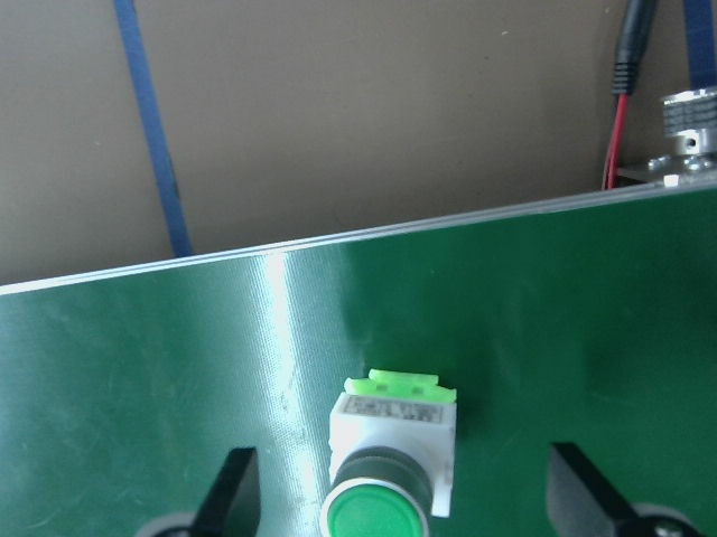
**Question:** the depth at the point at 81,392 in m? Reply in plain English.
**Answer:** I'd estimate 0.214 m.

**Question:** the depth at the point at 528,218 in m? Reply in plain English.
**Answer:** I'd estimate 0.166 m.

**Question:** the depth at the button near 391,470 in m? Reply in plain English.
**Answer:** I'd estimate 0.148 m.

**Question:** the depth at the point at 471,444 in m? Reply in plain English.
**Answer:** I'd estimate 0.185 m.

**Question:** the depth at the point at 621,18 in m? Reply in plain English.
**Answer:** I'd estimate 0.211 m.

**Question:** the depth at the point at 17,227 in m? Reply in plain English.
**Answer:** I'd estimate 0.282 m.

